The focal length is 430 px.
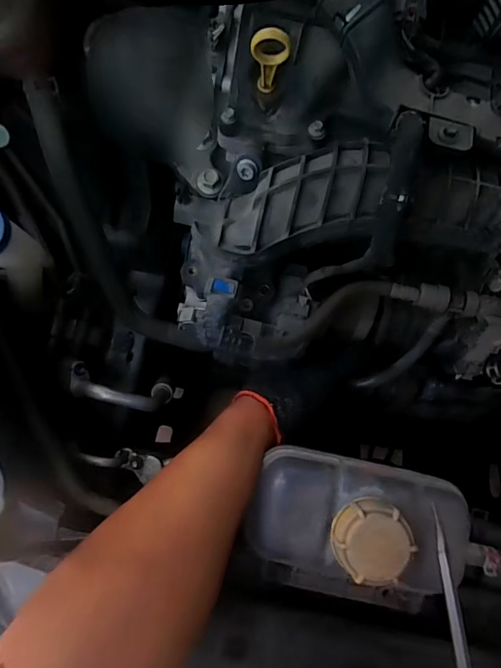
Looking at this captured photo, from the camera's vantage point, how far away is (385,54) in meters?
0.29

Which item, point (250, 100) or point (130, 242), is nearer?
point (250, 100)

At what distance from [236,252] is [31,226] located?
0.944ft

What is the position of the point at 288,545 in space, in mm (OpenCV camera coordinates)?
(28, 155, 315)

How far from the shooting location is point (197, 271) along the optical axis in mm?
347

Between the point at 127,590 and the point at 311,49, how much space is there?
36.9 cm

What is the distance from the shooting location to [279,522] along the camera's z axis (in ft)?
1.05

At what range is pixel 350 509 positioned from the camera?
310 millimetres

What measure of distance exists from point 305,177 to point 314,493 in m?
0.23

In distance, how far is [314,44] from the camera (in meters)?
0.30

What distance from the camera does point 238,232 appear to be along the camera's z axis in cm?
31.5

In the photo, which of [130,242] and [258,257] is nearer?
[258,257]

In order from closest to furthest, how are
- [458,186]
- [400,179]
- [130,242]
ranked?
[400,179] → [458,186] → [130,242]

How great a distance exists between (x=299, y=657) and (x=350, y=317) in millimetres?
272

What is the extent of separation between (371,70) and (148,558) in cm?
34.2

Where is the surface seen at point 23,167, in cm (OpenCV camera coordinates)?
(-24.4, -17.9, 46.1)

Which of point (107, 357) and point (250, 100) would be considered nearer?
point (250, 100)

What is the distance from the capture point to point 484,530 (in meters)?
0.35

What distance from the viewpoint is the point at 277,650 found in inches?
11.82

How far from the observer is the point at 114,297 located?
18.09 inches

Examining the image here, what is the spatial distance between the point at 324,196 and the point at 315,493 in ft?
0.71

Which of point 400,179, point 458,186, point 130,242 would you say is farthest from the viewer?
point 130,242

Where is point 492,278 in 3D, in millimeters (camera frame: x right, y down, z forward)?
(183, -42, 325)
